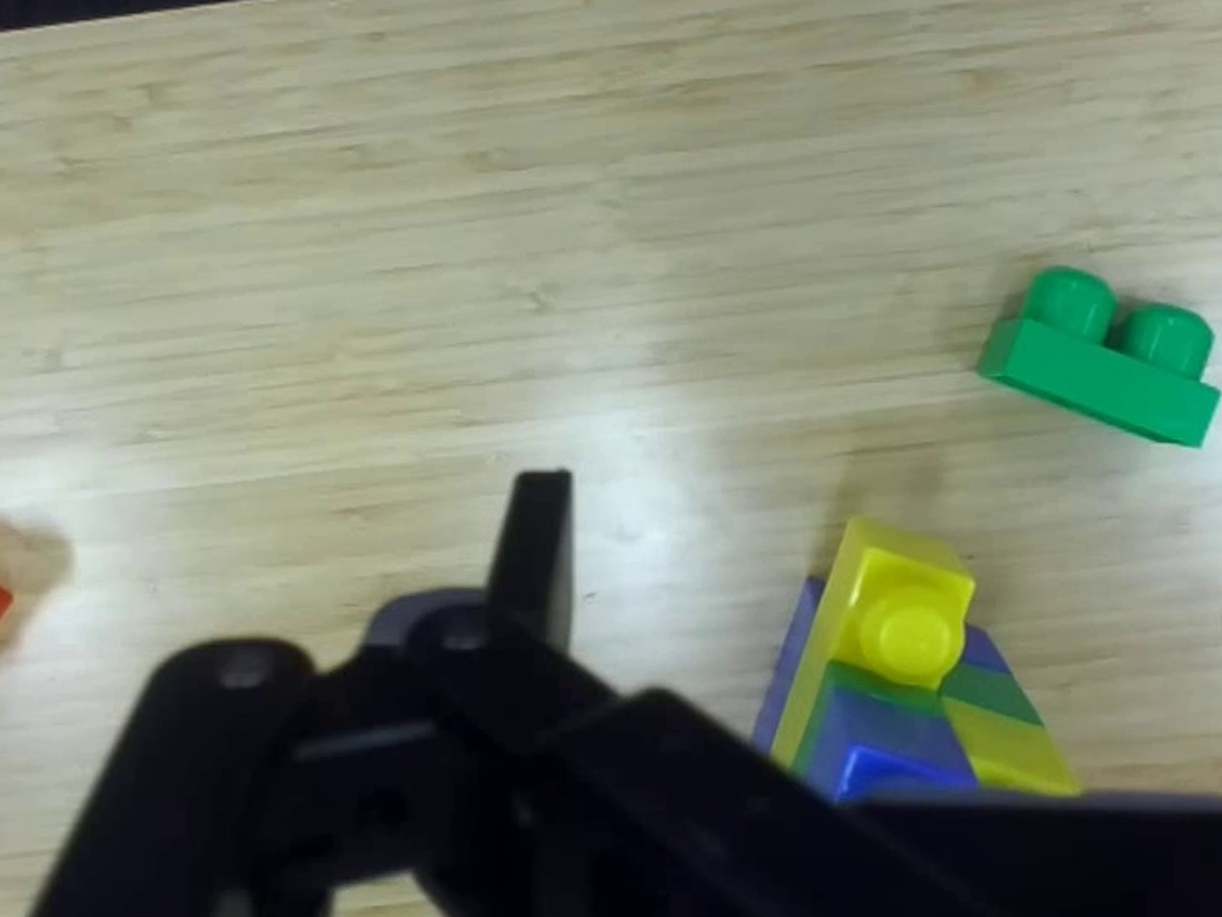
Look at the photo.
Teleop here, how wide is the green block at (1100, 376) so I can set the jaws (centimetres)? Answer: 7.0 cm
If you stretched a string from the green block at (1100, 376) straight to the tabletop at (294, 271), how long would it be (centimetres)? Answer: 26.2 cm
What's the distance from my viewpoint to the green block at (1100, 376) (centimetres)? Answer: 37.5 cm
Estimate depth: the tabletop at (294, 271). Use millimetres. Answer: 408 mm
